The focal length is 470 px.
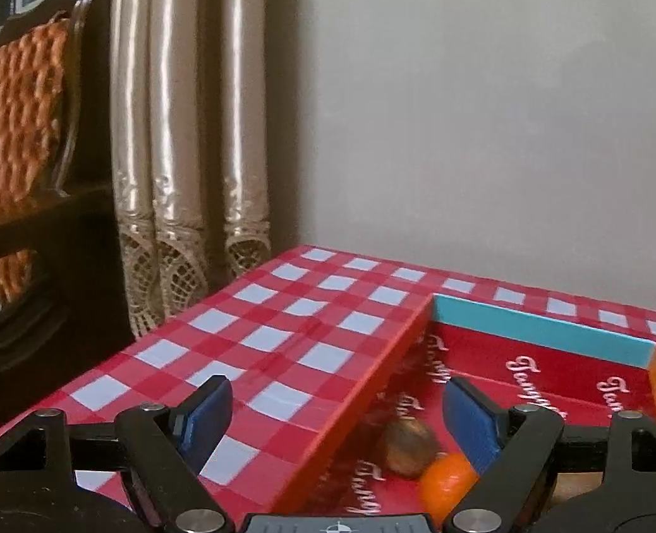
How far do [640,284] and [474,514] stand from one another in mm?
525

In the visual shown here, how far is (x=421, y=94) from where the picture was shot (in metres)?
0.52

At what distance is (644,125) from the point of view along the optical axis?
40.9cm

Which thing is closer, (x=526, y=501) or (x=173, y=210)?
(x=526, y=501)

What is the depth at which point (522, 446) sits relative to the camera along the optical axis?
0.264 feet

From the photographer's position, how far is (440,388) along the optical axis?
31.1 cm

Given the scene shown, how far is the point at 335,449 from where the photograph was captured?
0.20m

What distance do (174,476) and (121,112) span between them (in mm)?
552

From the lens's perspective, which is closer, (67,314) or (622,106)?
(622,106)

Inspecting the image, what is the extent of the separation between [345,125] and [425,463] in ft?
1.48

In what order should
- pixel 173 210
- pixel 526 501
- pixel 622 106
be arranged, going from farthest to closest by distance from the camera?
1. pixel 173 210
2. pixel 622 106
3. pixel 526 501

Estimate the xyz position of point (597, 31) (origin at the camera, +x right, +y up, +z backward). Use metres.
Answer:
(0.288, 0.254, -0.402)

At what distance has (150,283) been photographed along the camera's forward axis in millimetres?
581

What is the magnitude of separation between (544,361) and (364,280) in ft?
0.75

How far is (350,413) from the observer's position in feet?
0.69

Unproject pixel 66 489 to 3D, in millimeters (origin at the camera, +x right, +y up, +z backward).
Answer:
(-43, -36, -62)

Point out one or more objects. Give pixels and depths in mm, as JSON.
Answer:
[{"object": "brown fruit", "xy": [407, 446], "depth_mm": 229}, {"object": "shallow red box", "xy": [358, 403], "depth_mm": 220}, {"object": "small orange fruit", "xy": [445, 483], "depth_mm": 190}]

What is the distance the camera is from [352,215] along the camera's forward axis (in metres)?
0.61
